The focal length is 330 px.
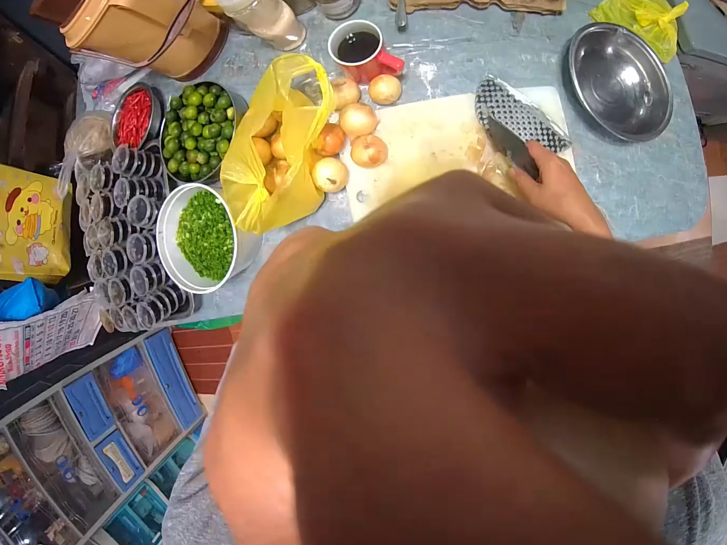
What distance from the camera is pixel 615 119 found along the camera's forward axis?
1.193 feet

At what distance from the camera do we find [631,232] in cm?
40.7

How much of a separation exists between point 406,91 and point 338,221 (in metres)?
0.230

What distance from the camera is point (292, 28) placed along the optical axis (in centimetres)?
40.0

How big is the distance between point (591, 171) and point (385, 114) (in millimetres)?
336

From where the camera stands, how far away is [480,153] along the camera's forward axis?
41.5cm

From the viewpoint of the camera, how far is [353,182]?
47.1 centimetres

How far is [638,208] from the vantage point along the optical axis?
15.46 inches

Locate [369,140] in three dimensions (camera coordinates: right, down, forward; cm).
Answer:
(0.5, -17.7, 41.2)

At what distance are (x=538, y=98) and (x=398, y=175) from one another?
0.247m

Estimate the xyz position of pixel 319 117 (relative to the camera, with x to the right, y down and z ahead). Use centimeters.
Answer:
(-5.4, -18.0, 34.8)

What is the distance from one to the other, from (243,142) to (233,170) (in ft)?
0.168

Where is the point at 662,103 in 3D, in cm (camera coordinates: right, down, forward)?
(49.2, -28.8, 31.1)

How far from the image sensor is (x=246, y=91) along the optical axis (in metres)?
0.484

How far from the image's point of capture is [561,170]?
301mm

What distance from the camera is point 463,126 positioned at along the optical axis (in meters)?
0.419
